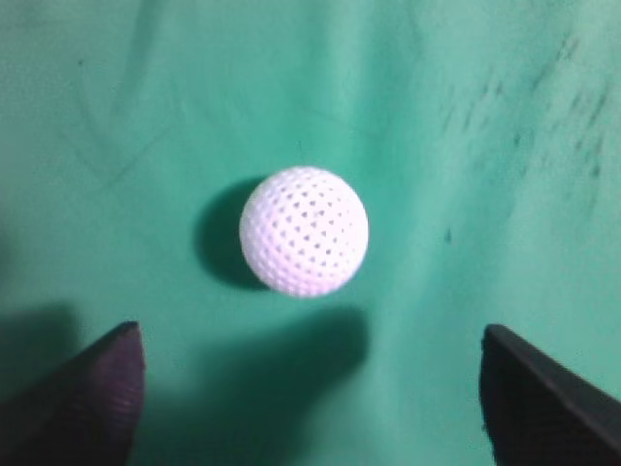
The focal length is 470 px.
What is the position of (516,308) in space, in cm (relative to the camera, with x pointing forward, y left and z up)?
(17.2, -7.3, -3.3)

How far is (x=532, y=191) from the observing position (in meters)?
0.165

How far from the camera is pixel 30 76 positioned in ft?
0.573

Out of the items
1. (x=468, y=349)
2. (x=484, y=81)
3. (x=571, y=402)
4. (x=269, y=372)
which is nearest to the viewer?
(x=571, y=402)

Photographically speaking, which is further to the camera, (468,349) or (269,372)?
(269,372)

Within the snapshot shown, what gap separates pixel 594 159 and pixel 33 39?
20.0 centimetres

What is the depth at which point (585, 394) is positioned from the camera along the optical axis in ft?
0.274

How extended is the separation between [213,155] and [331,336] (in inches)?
3.13

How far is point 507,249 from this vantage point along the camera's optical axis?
0.169m

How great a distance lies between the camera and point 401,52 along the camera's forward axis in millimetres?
162

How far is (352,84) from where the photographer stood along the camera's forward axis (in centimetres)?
16.5

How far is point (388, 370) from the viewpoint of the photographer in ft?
0.585

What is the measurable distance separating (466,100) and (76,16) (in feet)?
0.457

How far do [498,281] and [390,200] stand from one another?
48mm

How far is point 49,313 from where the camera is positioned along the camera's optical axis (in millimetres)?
188

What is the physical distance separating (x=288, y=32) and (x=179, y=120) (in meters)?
0.050

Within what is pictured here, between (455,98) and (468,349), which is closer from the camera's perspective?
(468,349)

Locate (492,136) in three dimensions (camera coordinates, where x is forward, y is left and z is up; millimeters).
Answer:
(163, -61, 27)

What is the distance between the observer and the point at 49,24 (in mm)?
171

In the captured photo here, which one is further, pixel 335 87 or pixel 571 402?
pixel 335 87

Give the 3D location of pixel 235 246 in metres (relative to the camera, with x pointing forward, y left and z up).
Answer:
(0.176, 0.029, -0.011)

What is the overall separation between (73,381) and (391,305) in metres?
0.115

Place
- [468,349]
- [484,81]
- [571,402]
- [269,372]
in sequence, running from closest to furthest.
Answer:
[571,402] < [468,349] < [484,81] < [269,372]
